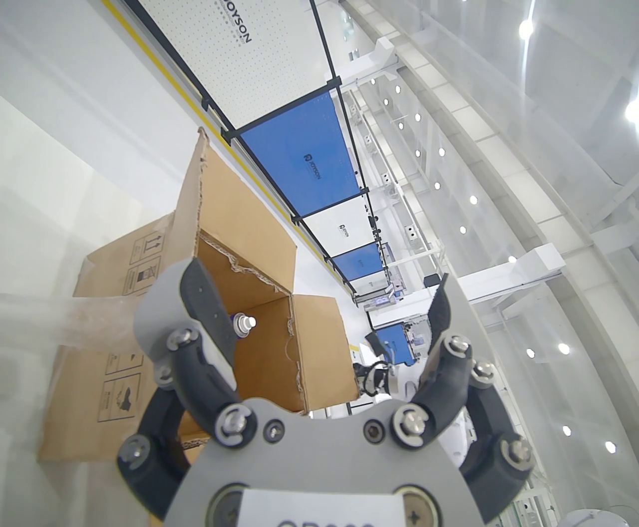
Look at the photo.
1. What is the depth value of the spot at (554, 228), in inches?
Around 177.0 in.
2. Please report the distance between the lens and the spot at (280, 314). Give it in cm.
I'd say 51.9 cm.
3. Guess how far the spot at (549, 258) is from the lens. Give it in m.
I'd estimate 4.403 m.
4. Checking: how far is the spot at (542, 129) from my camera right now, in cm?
Approximately 417.5 cm.
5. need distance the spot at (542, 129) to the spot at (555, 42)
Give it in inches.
About 56.8 in.
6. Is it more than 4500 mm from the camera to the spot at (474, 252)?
Yes
